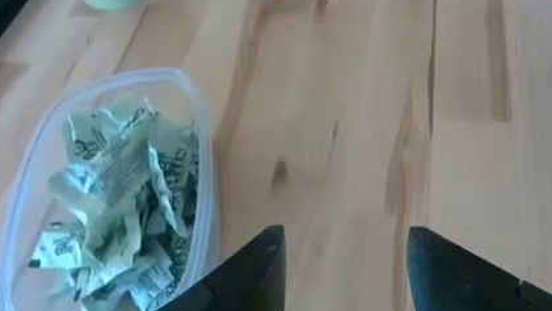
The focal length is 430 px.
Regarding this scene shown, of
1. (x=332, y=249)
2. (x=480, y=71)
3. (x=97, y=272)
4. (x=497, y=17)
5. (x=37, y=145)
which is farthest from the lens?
(x=37, y=145)

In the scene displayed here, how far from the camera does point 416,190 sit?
0.723 feet

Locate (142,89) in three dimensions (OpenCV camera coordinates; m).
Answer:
(-0.094, -0.046, 0.310)

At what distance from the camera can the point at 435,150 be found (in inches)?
9.10

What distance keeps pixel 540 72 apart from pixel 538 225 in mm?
101

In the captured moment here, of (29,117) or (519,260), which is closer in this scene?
(519,260)

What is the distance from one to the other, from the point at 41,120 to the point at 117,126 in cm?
12.7

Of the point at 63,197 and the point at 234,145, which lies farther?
the point at 234,145

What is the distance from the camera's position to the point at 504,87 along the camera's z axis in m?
0.243

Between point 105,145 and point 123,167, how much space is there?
0.100 feet

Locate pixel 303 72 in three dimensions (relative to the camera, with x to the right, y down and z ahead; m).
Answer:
(0.019, -0.055, 0.285)

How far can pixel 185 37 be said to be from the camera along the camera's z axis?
13.02 inches

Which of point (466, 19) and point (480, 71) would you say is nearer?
point (480, 71)

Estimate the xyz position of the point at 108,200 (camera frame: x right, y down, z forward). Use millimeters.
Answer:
(-75, 20, 196)

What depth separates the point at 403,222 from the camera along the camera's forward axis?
0.213m

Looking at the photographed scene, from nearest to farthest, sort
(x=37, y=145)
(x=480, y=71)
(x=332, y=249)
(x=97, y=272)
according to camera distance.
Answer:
1. (x=97, y=272)
2. (x=332, y=249)
3. (x=480, y=71)
4. (x=37, y=145)

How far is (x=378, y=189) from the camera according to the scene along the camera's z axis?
0.741 ft

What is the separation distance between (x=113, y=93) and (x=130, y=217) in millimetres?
149

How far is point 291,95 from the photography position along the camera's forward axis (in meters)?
0.276

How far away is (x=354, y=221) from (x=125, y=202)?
0.112m

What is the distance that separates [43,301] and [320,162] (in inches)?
6.62

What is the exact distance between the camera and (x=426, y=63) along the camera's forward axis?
26.6cm

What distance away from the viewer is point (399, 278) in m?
0.198
